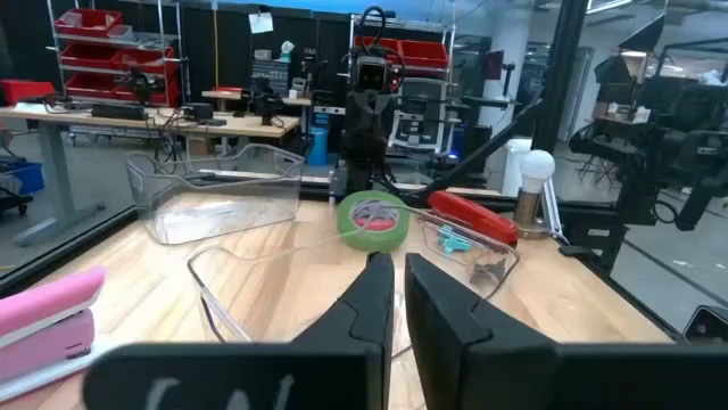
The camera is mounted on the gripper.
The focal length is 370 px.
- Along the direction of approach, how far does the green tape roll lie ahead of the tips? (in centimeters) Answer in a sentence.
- To be level with the green tape roll, the gripper must still advance 40 centimetres.
